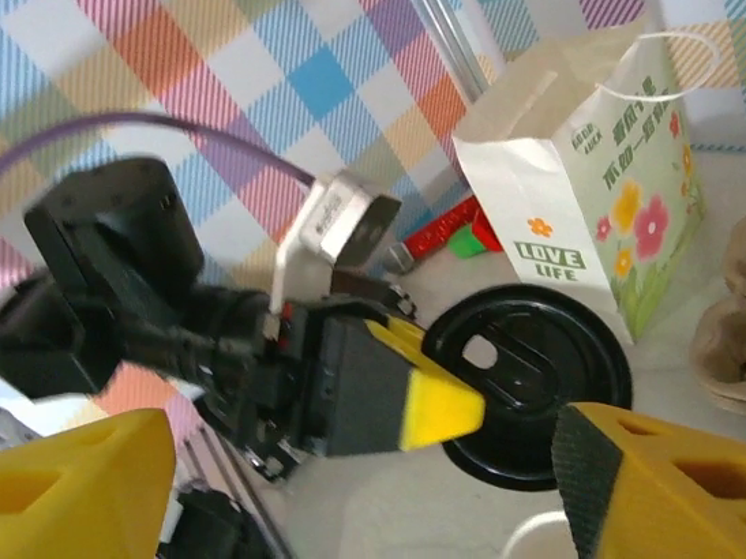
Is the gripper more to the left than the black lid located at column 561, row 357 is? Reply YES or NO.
YES
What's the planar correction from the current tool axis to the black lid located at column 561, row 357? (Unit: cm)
8.9 to the right and 8.2 down
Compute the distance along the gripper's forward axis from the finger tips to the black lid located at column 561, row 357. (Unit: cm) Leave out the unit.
12.1
